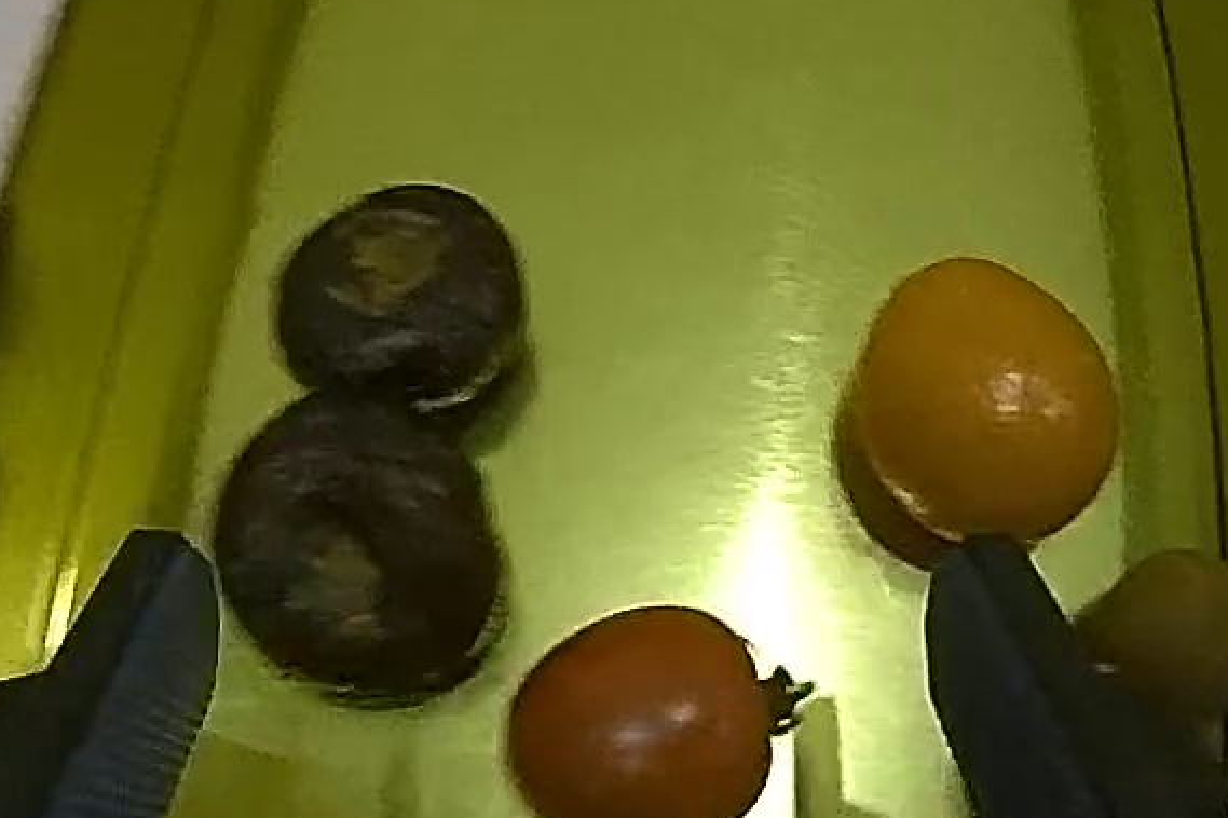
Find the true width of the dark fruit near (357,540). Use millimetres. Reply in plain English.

To fit around the dark fruit near (357,540), the fingers should spread 39 millimetres.

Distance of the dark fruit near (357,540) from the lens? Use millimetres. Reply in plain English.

In this image, the depth of the dark fruit near (357,540) is roughly 164 millimetres.

